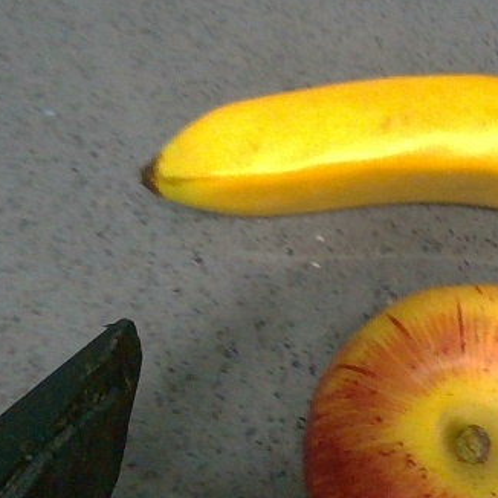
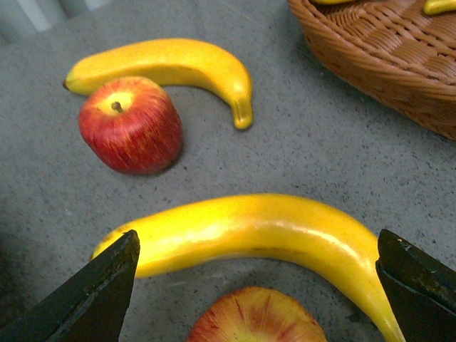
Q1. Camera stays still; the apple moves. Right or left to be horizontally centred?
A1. Right.

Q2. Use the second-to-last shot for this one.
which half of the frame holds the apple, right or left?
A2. Right.

